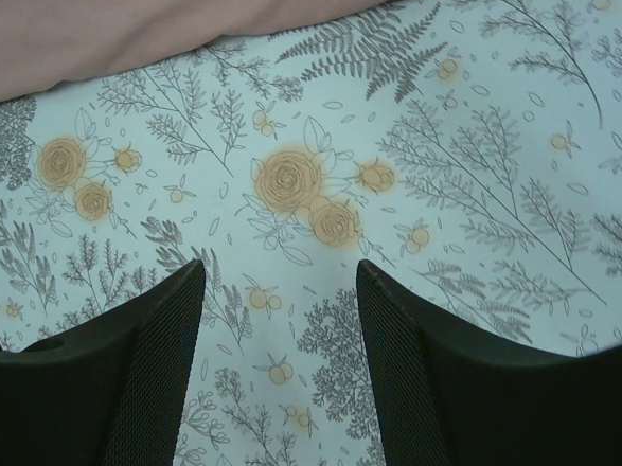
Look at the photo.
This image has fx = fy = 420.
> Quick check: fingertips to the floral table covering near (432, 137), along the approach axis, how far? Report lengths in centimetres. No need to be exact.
Approximately 12cm.
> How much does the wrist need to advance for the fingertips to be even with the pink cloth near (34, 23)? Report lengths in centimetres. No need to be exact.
Approximately 24cm.
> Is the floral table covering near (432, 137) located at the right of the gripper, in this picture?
Yep.
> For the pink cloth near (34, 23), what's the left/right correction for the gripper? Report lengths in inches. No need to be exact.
Left by 8in.
